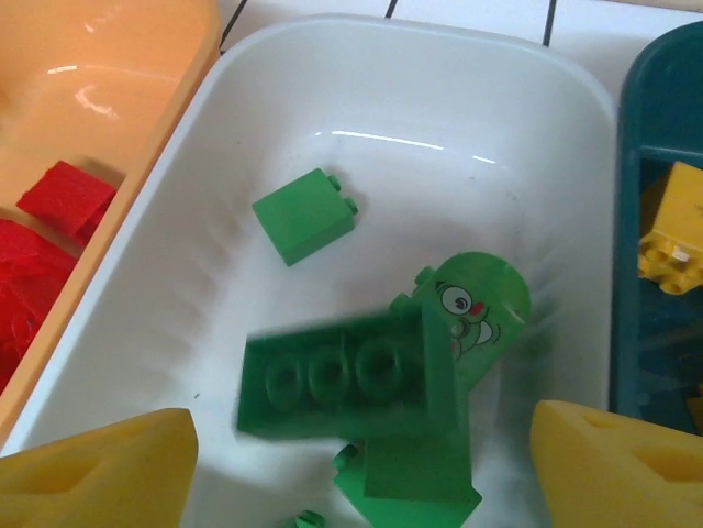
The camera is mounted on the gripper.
<question>Does the white plastic tray at column 527, row 165 appear closer to the camera than the long green toy brick at column 330, row 378 in this picture?</question>
<answer>no</answer>
<question>From where this photo was taken, how far away is point column 357, row 410? In cm, please.</question>
<answer>11.3 cm</answer>
<question>Find the distance between point column 436, row 58 and the camera. In cm, please.</question>
<answer>18.6 cm</answer>
